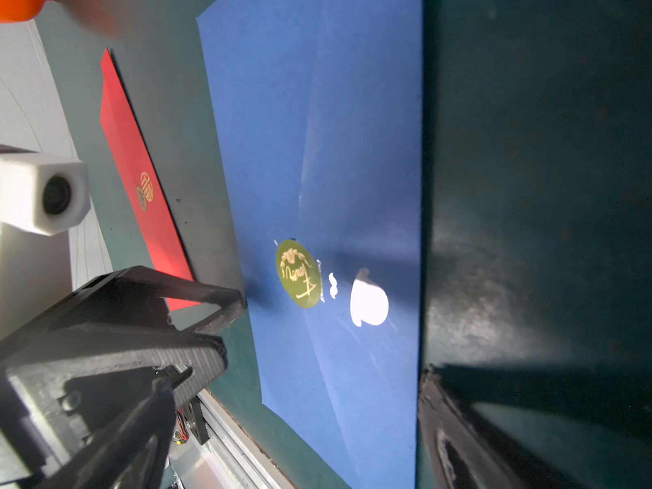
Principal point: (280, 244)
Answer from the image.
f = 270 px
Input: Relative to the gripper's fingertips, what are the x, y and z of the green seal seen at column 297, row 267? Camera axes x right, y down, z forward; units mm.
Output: (2, -39, 34)
